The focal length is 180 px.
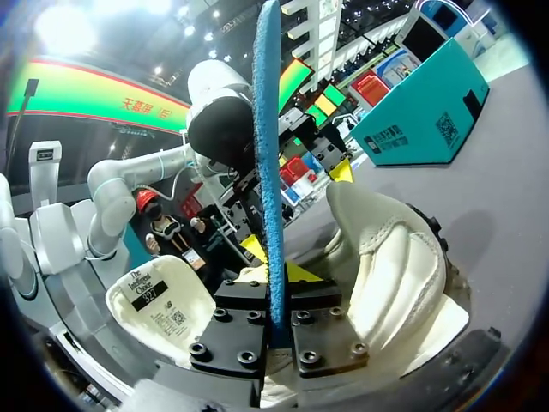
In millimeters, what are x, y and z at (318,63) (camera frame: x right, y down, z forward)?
(1861, -6155, 6603)

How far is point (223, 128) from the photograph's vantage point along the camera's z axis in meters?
0.149

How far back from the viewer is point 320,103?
6.889m

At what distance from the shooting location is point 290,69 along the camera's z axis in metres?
6.157

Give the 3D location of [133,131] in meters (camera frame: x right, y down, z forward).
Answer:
(-4.474, -2.028, 4.021)

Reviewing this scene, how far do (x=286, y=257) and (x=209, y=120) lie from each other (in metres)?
0.421

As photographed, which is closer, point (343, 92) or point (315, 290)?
point (315, 290)

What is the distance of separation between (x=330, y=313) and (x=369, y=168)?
0.618 m

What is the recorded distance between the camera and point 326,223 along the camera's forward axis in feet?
1.560

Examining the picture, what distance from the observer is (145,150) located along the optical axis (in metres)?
4.620

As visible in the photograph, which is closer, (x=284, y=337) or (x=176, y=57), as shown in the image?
(x=284, y=337)

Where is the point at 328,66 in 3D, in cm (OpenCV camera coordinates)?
(233.1, -612.8, 668.6)

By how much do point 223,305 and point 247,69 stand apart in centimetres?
738.9

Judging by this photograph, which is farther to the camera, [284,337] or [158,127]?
[158,127]

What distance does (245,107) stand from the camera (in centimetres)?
14.6

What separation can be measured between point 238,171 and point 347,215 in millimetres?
145

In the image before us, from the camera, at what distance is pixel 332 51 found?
19.996ft

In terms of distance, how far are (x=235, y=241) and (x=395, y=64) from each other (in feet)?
27.710

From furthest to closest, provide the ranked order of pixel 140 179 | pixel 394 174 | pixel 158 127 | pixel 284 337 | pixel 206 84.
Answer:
1. pixel 158 127
2. pixel 140 179
3. pixel 394 174
4. pixel 206 84
5. pixel 284 337

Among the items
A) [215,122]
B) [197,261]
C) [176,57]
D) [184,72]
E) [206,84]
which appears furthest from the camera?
[184,72]

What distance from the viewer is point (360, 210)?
0.282 ft

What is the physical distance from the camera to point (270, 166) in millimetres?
64

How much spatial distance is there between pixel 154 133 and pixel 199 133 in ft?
21.375
